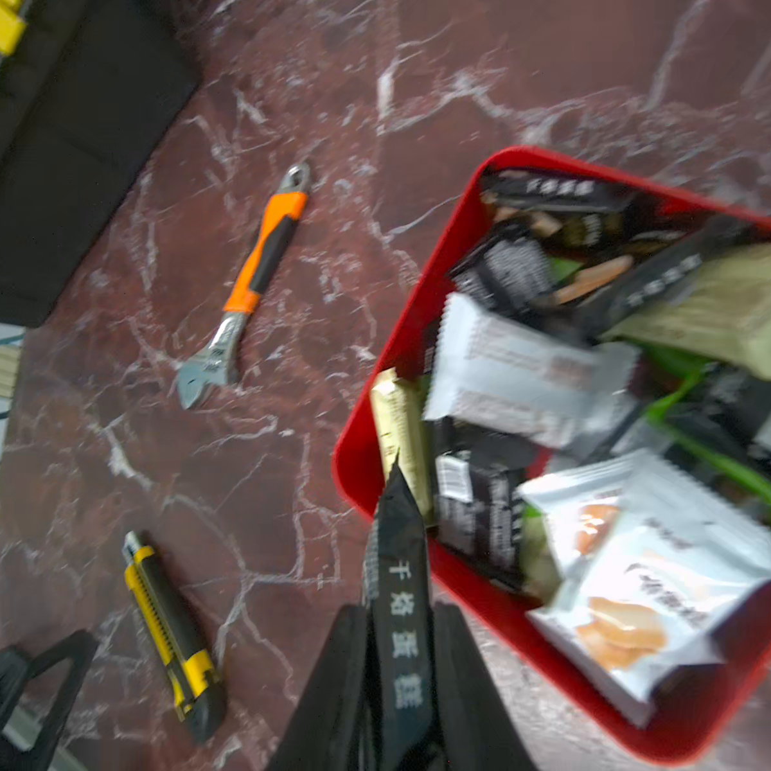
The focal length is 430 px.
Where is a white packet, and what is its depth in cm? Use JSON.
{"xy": [532, 387], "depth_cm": 20.3}
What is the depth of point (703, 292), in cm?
16.8
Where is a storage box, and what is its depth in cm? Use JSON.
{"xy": [696, 708], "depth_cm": 16.5}
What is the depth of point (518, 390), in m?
0.203
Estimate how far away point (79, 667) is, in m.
0.260
